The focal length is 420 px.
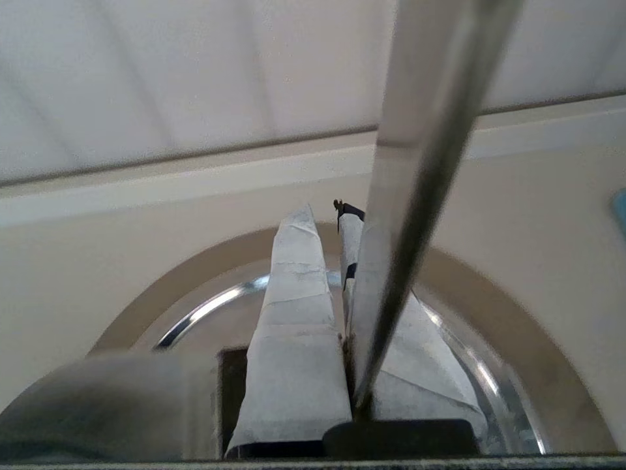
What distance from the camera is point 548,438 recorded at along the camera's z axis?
0.729 ft

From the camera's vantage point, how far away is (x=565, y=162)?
30.9 centimetres

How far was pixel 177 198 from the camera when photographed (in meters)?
0.317

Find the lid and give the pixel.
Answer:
(91, 405)

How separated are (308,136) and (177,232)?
12.4 cm

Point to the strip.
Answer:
[424,164]

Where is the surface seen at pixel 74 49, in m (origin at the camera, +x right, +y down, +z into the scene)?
(-0.145, -0.113, 0.248)

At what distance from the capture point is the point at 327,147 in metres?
0.296

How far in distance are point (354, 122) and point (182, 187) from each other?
0.140 metres

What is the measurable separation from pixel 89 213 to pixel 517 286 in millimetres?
310

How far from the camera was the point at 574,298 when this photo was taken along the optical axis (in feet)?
0.854

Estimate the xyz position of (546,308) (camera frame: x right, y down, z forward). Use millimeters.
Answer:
(140, 44, 258)

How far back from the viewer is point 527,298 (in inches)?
10.31

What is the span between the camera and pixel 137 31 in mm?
245

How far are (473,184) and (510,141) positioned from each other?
40mm

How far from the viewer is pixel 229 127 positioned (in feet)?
1.029
